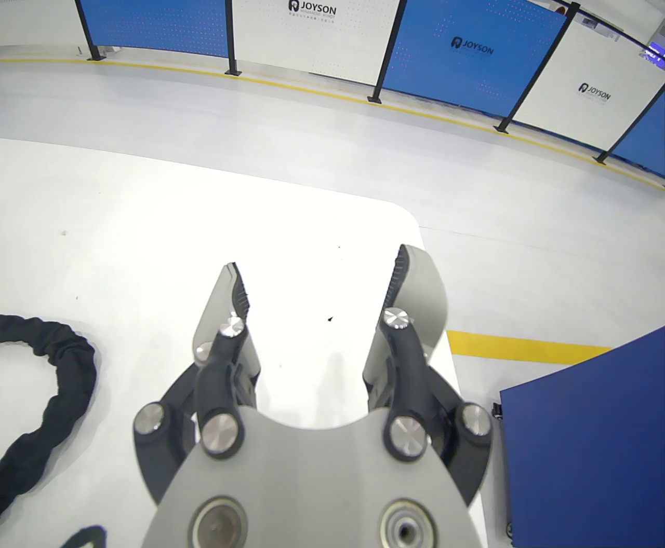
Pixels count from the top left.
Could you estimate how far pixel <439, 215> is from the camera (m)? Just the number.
1.469
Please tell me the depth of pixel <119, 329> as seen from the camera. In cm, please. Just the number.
23.8
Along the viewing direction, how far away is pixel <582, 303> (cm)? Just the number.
121.6
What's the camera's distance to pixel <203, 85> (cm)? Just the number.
208.3
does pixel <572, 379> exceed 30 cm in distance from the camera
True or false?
true
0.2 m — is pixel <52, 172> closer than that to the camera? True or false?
false
